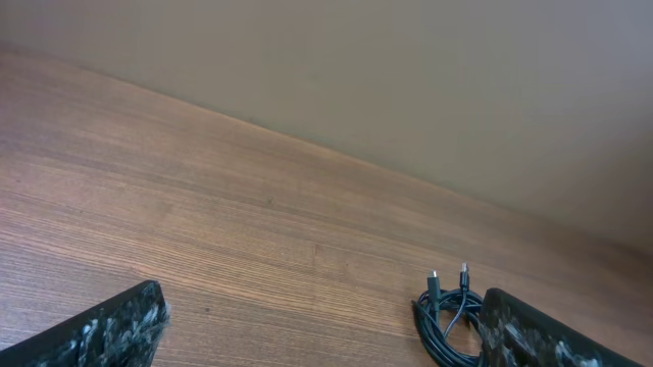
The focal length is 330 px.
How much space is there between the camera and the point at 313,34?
21.26 inches

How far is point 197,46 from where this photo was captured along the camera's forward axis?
541 mm

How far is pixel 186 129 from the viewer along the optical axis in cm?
49.6

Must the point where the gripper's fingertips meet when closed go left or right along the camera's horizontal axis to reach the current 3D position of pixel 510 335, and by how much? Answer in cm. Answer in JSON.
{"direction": "right", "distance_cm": 4.6}

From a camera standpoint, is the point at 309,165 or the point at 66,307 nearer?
the point at 66,307

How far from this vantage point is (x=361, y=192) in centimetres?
53.8

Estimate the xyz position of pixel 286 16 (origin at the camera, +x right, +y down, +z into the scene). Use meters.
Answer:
(-0.065, -0.267, 0.525)

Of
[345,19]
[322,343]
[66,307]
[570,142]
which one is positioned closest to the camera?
[66,307]

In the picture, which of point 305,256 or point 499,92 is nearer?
point 305,256

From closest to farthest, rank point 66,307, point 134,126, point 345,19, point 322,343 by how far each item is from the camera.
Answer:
point 66,307
point 322,343
point 134,126
point 345,19

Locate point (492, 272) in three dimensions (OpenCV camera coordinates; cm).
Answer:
(24.1, 12.9, 47.9)

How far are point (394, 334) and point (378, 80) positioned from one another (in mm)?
424

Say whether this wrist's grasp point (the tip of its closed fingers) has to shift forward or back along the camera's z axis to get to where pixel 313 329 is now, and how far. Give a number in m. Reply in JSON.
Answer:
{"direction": "forward", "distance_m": 0.195}

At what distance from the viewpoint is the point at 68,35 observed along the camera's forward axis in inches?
20.50

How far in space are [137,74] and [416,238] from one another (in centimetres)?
53.1

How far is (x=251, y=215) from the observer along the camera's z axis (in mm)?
388

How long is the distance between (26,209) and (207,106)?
0.352 metres

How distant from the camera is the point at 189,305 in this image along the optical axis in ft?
0.875

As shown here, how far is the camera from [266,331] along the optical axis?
272 millimetres

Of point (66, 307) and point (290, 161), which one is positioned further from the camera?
point (290, 161)

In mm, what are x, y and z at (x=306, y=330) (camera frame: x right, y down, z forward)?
(-18, 127, 287)

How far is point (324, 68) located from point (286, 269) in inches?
14.57

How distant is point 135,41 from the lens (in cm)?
53.1

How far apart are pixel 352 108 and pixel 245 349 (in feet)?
1.498

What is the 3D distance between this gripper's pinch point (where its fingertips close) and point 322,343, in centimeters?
21.4

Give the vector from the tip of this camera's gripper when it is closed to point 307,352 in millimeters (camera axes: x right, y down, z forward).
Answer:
(-15, 104, 176)

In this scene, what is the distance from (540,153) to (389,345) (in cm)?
56.9
